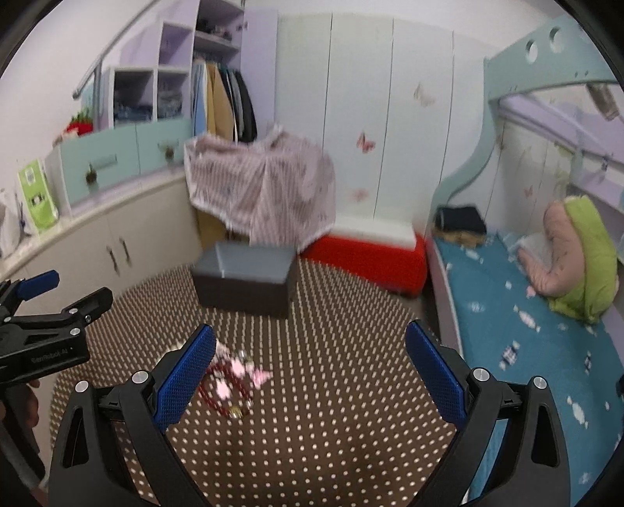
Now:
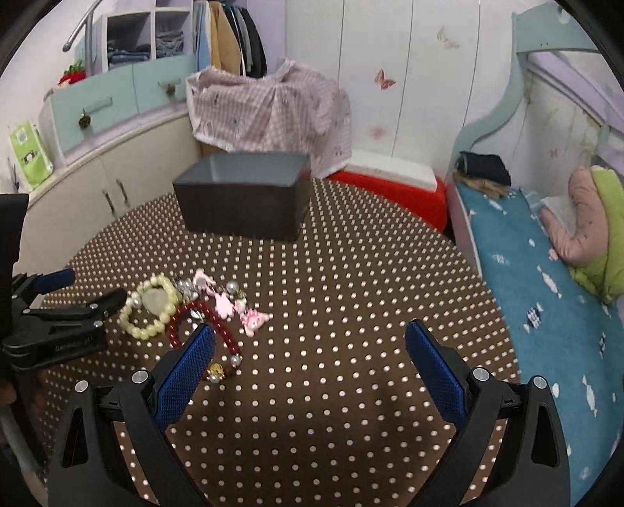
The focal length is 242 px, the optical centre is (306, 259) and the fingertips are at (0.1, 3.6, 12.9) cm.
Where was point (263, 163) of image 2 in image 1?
[261, 256]
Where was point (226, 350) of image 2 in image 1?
[241, 397]
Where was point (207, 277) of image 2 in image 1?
[223, 346]
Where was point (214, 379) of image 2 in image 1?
[234, 417]
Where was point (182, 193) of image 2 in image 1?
[197, 280]
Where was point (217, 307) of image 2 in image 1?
[233, 368]
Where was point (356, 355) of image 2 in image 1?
[345, 414]
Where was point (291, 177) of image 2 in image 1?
[284, 270]
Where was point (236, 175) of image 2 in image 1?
[239, 267]
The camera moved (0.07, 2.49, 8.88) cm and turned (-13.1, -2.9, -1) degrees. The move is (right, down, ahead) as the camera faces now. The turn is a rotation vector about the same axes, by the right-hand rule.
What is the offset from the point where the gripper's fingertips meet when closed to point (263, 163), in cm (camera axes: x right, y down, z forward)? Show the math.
In image 1: (261, 256)
Lens distortion: too large to triangulate
Depth by eye ≈ 25.9 cm
Right of the camera ≈ -4.9 cm
Down from the camera ≈ -11.1 cm
Offset = (right, down, depth) − fingertips = (-4.9, -11.1, 25.9) − (0.1, 3.6, 12.9) = (-5.0, -14.7, 13.0) cm
Between the fingers? no
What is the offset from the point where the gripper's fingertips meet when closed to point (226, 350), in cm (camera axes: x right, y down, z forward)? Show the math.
In image 1: (241, 397)
Lens distortion: too large to triangulate
Depth by eye ≈ 17.0 cm
Right of the camera ≈ -6.2 cm
Down from the camera ≈ 7.0 cm
Offset = (right, down, depth) − fingertips = (-6.2, 7.0, 17.0) − (0.1, 3.6, 12.9) = (-6.3, 3.4, 4.1) cm
Between the fingers? no
